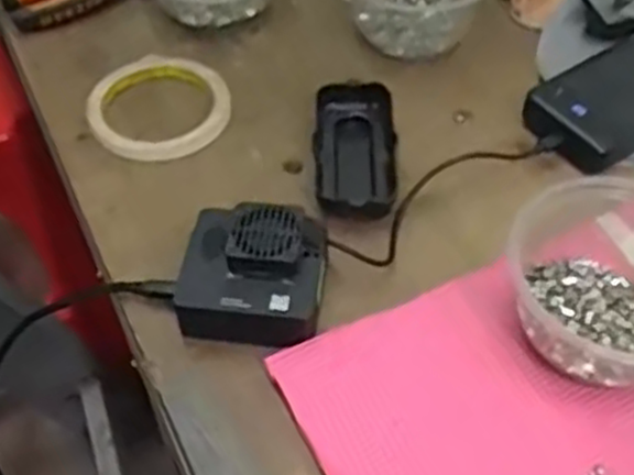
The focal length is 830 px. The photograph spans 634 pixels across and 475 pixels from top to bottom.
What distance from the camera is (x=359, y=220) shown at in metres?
0.52

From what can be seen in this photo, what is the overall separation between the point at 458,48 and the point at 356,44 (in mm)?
79

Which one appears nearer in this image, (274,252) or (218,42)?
(274,252)

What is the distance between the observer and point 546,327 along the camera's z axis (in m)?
0.44

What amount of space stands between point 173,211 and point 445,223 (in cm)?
17.8

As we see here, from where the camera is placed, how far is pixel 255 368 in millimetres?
454

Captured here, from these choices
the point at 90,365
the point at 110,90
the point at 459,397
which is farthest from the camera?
the point at 90,365

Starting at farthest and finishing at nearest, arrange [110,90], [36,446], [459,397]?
[36,446]
[110,90]
[459,397]

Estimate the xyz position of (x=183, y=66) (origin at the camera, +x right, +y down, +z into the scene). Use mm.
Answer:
(-96, -123, 598)

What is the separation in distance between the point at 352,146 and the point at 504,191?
0.10 metres

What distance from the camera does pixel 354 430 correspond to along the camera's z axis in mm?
428

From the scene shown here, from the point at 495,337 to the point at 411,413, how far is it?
61 mm

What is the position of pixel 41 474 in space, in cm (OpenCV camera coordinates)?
(-39.0, 33.6, 118.3)

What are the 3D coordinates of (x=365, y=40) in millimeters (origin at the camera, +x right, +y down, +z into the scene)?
(37, -151, 639)

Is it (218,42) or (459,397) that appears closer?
(459,397)

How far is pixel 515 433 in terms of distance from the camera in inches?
16.58

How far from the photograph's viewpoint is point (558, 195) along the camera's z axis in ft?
1.46

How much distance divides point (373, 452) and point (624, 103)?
298 millimetres

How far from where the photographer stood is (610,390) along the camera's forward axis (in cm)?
43.6

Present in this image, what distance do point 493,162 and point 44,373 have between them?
70.4cm

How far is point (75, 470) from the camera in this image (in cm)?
119.8

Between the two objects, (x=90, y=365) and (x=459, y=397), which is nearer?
(x=459, y=397)

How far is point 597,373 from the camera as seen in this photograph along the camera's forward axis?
0.43m
